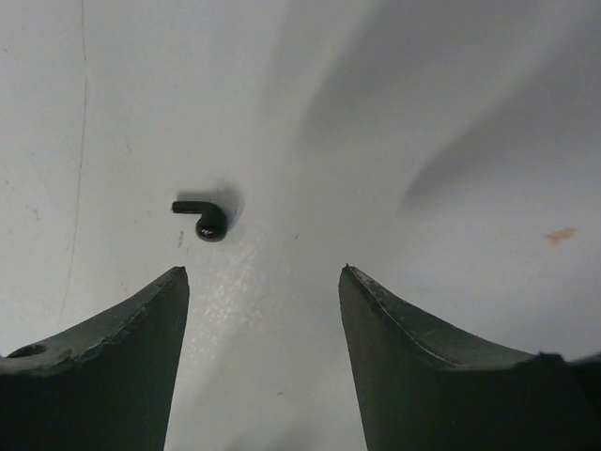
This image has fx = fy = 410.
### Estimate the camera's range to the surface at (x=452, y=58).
approximately 5.3 in

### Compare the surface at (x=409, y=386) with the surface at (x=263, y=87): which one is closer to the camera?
the surface at (x=409, y=386)

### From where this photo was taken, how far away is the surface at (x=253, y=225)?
approximately 7.4 in

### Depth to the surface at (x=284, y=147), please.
approximately 6.5 in

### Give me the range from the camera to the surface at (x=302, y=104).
approximately 6.2 in

